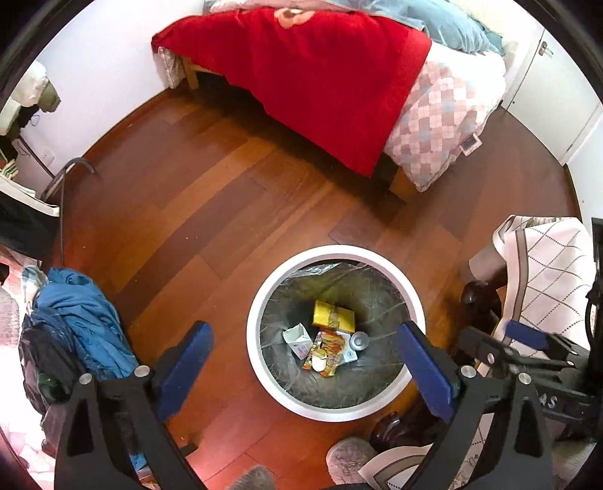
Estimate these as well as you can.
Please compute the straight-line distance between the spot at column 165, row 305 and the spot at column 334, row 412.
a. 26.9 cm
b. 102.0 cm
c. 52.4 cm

c. 52.4 cm

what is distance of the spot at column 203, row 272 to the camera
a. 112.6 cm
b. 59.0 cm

b. 59.0 cm

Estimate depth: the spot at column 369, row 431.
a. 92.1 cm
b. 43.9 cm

b. 43.9 cm

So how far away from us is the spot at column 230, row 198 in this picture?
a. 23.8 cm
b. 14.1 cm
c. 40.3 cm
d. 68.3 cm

d. 68.3 cm

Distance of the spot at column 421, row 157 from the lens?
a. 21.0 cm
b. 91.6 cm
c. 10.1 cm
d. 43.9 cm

d. 43.9 cm

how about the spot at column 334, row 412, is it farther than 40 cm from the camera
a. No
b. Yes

a. No

